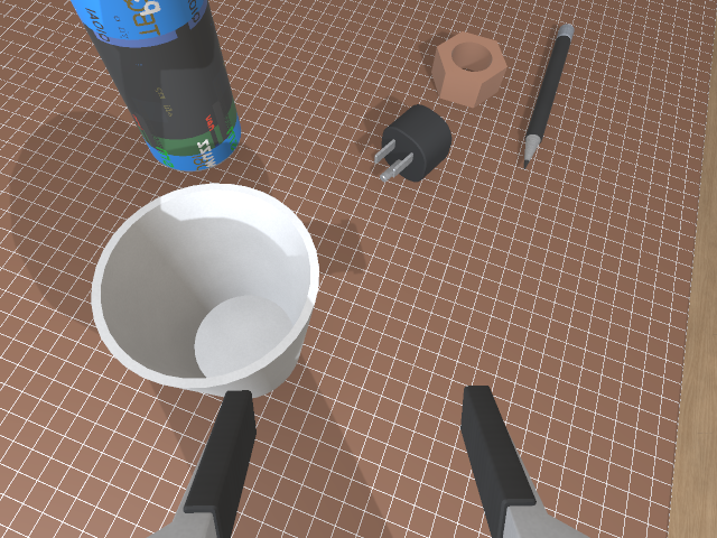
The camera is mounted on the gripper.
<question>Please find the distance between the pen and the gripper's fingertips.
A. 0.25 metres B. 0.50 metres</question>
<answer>A.</answer>
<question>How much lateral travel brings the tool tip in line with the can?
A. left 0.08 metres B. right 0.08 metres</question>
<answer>A.</answer>
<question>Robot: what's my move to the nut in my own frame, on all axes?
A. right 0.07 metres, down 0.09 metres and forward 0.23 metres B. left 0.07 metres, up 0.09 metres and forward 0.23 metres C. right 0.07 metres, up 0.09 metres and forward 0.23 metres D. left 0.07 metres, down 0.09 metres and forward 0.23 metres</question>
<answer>C.</answer>
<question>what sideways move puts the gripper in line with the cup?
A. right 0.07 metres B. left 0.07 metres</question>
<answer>B.</answer>
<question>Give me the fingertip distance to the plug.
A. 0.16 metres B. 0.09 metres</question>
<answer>A.</answer>
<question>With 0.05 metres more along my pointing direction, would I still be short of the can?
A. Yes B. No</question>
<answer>A.</answer>
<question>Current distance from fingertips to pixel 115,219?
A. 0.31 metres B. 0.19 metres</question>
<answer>B.</answer>
